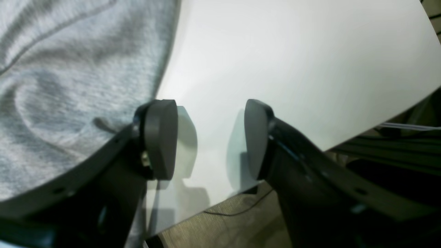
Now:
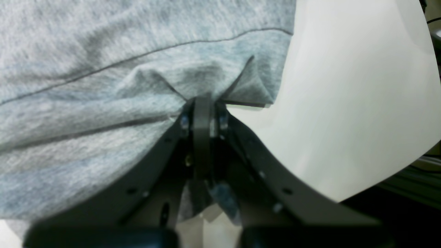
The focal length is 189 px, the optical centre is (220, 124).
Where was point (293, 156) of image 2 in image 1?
[217, 154]
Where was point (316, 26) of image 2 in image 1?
[219, 37]
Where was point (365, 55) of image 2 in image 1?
[279, 53]
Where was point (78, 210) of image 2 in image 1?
on the gripper
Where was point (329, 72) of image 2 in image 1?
[241, 74]
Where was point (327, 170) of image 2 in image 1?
hidden
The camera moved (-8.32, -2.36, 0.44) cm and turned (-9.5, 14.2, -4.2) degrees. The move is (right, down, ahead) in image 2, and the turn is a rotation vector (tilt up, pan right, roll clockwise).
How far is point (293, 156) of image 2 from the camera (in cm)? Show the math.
Same point in image 1: (217, 154)
Lens distortion: small
Without the rotation = (217, 154) rotated by (9.5, -14.2, 4.2) degrees = (168, 121)
Parallax in x = 168 - 293 = -125 px
Pixels from centre = 168 - 220 = -52 px
Depth = (focal length × move right - pixels from centre × move ahead) / parallax = (189 × (-8.32) - (-52) × 0.44) / (-125) = (-1572.48 - (-22.88)) / (-125) = -1549.6 / (-125) = 12.4 cm
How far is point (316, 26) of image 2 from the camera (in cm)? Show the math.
Same point in image 1: (219, 37)
Lens distortion: small
Without the rotation = (219, 37) rotated by (9.5, -14.2, 4.2) degrees = (177, -10)
Parallax in x = 177 - 316 = -139 px
Pixels from centre = 177 - 220 = -43 px
Depth = (focal length × move right - pixels from centre × move ahead) / parallax = (189 × (-8.32) - (-43) × 0.44) / (-139) = (-1572.48 - (-18.92)) / (-139) = -1553.56 / (-139) = 11.2 cm
